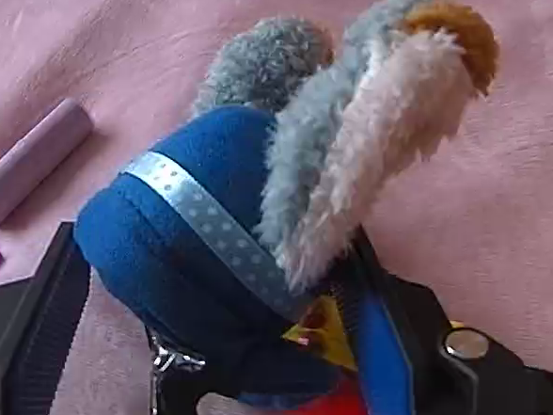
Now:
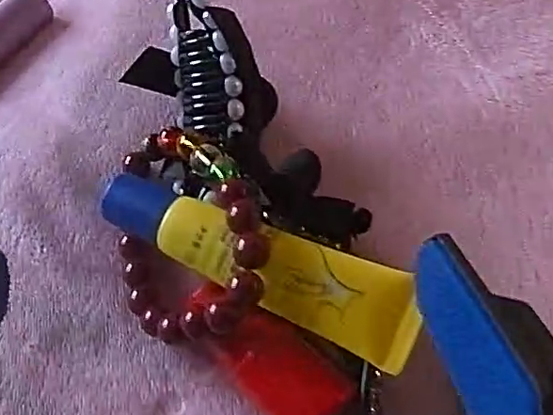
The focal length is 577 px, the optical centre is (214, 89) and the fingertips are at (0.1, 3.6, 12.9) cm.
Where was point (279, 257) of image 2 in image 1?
[335, 318]
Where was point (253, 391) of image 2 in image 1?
out of view
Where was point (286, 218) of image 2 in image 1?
[336, 288]
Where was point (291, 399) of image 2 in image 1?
out of view
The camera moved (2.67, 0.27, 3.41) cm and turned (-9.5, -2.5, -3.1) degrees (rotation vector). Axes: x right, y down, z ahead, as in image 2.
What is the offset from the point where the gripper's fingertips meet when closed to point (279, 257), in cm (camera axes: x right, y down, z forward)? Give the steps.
In image 1: (335, 318)
Lens distortion: too large to triangulate
Estimated depth ≈ 15.3 cm
Right of the camera ≈ 1.8 cm
Down from the camera ≈ 4.6 cm
From the fingertips = (right, down, depth) - fingertips = (1.8, 4.6, 15.3) - (0.1, 3.6, 12.9) = (1.7, 1.0, 2.4) cm
If I closed now, would that point be between the fingertips? no
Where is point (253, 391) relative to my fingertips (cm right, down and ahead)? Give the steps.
In image 1: out of view, so can't triangulate
Estimated depth ≈ 14.2 cm
Right of the camera ≈ 1.1 cm
Down from the camera ≈ 8.3 cm
From the fingertips = (right, down, depth) - fingertips = (1.1, 8.3, 14.2) - (0.1, 3.6, 12.9) = (1.0, 4.7, 1.3) cm
If I closed now, would that point be between the fingertips? no
